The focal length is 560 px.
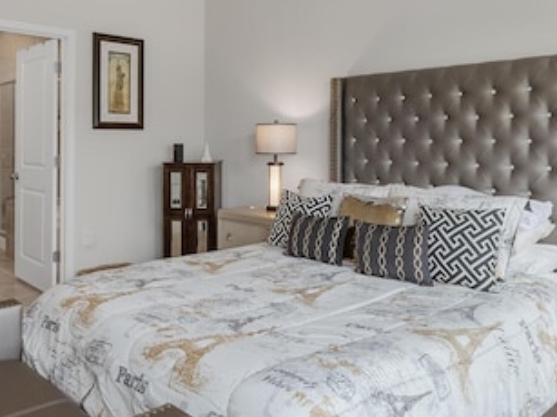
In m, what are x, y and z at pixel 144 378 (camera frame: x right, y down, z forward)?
(-0.41, 0.50, 1.71)

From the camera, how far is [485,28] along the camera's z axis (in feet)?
10.5

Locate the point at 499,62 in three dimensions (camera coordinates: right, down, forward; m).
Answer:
(1.21, -0.81, 3.08)

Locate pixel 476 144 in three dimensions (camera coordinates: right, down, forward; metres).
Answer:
(1.10, -0.38, 3.18)

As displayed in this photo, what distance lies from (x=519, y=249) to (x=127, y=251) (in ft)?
10.3

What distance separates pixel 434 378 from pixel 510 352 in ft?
1.60

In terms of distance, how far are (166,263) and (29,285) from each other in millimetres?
2591

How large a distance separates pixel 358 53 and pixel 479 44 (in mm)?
866

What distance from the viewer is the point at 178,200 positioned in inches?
183

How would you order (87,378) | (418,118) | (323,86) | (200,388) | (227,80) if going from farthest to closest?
(227,80), (323,86), (418,118), (87,378), (200,388)

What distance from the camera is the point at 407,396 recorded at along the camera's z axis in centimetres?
166

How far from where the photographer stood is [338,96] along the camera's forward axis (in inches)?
152

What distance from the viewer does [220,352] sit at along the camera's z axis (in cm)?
168

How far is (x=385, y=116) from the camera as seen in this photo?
3595mm

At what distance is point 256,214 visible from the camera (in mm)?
3953

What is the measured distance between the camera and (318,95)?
4.11 meters

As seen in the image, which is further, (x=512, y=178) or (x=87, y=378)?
(x=512, y=178)

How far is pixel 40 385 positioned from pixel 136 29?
133 inches

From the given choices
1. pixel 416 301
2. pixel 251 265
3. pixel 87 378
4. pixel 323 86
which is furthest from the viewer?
pixel 323 86

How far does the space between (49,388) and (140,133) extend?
3.06 metres

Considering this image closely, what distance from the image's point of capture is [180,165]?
459cm

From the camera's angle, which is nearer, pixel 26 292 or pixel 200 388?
pixel 200 388

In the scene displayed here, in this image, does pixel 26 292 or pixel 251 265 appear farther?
pixel 26 292
